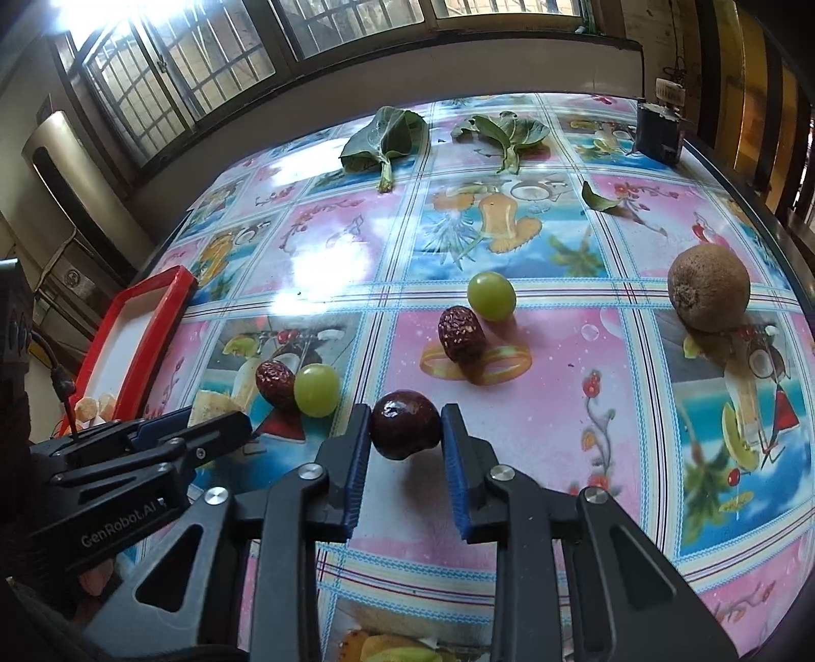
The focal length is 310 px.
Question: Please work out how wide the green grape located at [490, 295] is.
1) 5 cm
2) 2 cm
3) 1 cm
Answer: 2) 2 cm

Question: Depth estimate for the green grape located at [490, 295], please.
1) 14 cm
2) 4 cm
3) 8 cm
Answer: 1) 14 cm

